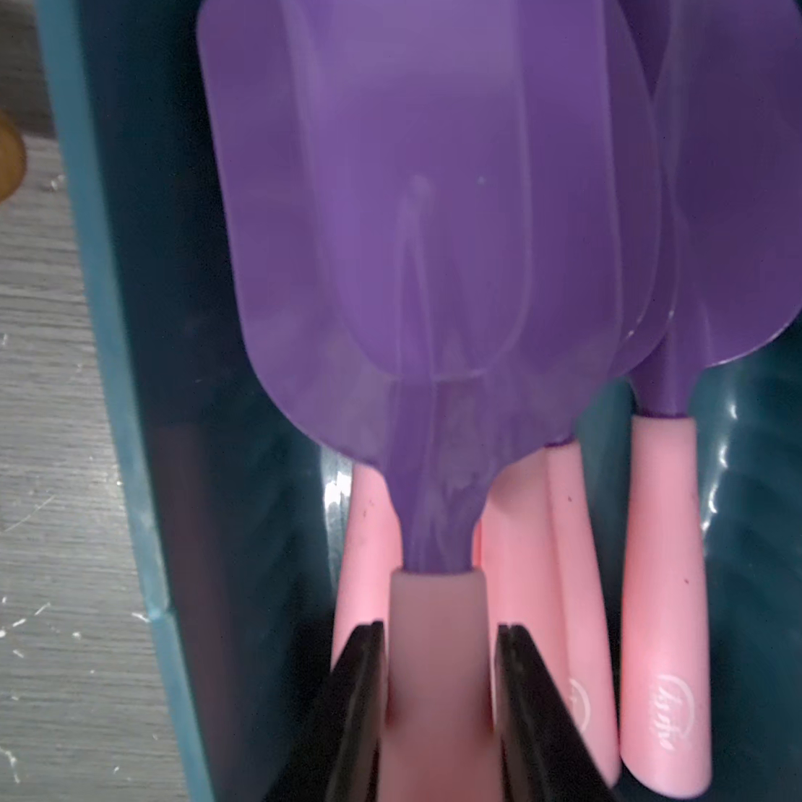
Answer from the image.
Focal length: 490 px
Query: Should I tell a person facing the camera to turn to their left from the stored purple shovels at [735, 160] to find the purple shovel at [426, 197]?
Result: no
Query: If you number the objects in this photo along a horizontal line so that the stored purple shovels at [735, 160] gets a larger number than the purple shovel at [426, 197], do you start counting from the right or left?
Result: left
Query: Taking x to grow rightward, would the offset dx = x_object - x_centre for the dark blue box at [119, 309] be negative or positive?
Result: negative
